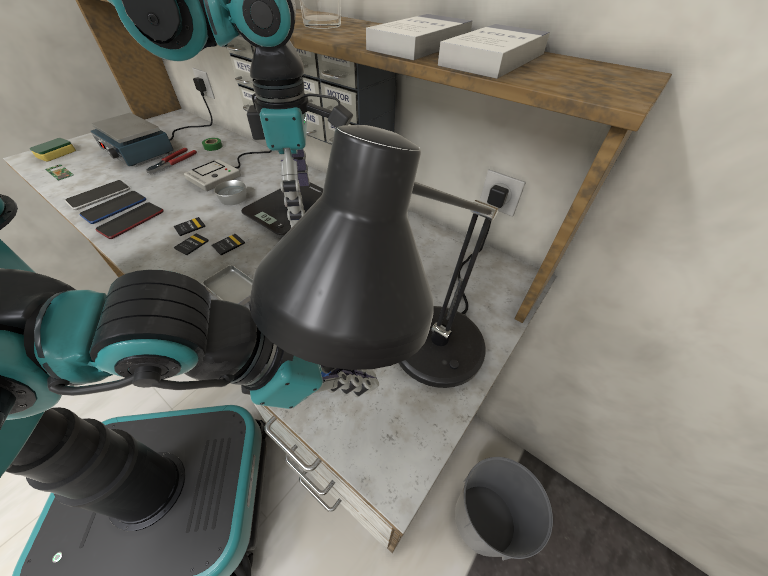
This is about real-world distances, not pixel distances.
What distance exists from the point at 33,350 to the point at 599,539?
4.924ft

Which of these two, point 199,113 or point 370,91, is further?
point 199,113

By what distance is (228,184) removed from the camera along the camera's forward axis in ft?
3.102

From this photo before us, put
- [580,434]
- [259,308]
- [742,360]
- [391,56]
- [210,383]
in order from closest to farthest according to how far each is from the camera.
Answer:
[259,308], [210,383], [391,56], [742,360], [580,434]

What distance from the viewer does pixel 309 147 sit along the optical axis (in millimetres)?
1032

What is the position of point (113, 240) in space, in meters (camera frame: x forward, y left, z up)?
(0.806, 0.659, 0.116)

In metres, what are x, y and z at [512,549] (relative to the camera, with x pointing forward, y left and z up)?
(1.009, -0.392, -0.797)

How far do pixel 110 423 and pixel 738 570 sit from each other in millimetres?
1933

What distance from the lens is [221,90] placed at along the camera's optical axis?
1146mm

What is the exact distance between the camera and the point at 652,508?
1.013m

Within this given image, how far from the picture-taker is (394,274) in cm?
20.0

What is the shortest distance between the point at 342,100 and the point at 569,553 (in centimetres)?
146.1

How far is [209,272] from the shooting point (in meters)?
0.738

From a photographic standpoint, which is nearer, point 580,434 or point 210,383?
point 210,383

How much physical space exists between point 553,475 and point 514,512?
22.3 cm

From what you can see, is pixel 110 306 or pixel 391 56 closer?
pixel 110 306

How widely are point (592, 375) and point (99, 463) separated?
1.164 metres

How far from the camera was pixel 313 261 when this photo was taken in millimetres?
193

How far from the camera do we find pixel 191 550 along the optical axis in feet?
2.830

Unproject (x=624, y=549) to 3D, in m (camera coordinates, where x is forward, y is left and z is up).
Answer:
(1.071, -0.778, -0.846)

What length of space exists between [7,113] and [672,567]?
8.839 ft

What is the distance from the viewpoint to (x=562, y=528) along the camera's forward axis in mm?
1105

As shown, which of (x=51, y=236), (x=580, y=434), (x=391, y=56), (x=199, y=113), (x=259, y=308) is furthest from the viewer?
(x=51, y=236)
